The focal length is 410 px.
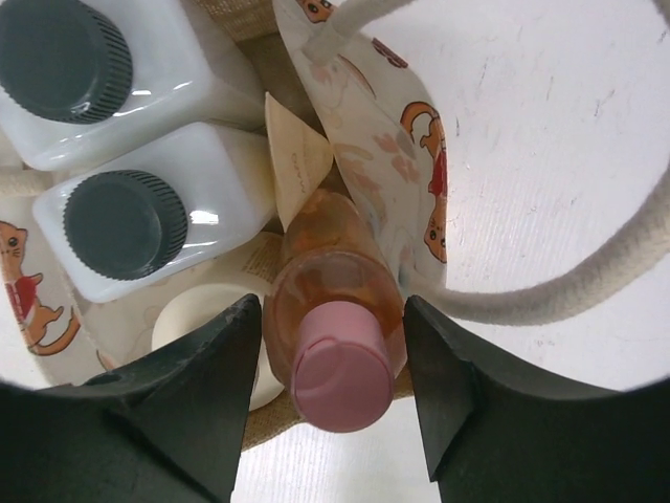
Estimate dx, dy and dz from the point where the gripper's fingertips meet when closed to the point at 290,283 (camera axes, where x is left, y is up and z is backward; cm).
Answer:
(1.5, 0.7, 0.2)

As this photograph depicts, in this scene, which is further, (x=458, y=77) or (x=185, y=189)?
(x=458, y=77)

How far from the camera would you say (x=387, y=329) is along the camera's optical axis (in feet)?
0.467

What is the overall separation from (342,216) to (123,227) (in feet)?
0.334

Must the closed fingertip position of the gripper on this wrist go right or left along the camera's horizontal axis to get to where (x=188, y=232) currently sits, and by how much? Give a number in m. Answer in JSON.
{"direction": "left", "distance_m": 0.049}

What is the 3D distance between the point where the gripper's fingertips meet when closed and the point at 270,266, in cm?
6.8

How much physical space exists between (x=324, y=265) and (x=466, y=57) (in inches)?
8.49

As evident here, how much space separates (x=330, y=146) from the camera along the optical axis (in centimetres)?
25.5

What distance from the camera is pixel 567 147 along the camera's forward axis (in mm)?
295

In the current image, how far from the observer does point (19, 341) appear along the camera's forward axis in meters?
0.326

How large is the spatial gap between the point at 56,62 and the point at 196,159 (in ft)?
0.147

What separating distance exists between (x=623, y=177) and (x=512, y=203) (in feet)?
0.278

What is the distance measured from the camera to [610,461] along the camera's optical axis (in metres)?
0.043

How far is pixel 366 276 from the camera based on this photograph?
14.5 centimetres

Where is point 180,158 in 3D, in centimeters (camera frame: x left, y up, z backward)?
(5.2, 3.2, -13.6)

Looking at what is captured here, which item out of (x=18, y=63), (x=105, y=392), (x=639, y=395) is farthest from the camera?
(x=18, y=63)

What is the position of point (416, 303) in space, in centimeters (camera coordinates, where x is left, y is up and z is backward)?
(-2.6, -1.6, -13.2)

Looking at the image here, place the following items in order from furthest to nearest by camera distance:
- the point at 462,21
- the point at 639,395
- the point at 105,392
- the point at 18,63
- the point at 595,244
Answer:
1. the point at 595,244
2. the point at 462,21
3. the point at 18,63
4. the point at 105,392
5. the point at 639,395

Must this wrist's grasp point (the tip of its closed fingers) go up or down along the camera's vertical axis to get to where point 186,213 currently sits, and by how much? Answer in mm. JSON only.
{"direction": "up", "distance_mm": 32}

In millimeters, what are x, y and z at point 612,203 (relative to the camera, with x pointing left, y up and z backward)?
(-210, 38, -306)

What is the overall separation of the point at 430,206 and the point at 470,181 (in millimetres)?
146

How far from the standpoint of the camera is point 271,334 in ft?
0.475

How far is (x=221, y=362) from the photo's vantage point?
0.096 metres

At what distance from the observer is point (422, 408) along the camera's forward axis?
0.387ft

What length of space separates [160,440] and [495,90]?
0.300 metres

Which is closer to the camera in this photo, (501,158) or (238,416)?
(238,416)

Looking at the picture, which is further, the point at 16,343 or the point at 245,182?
the point at 16,343
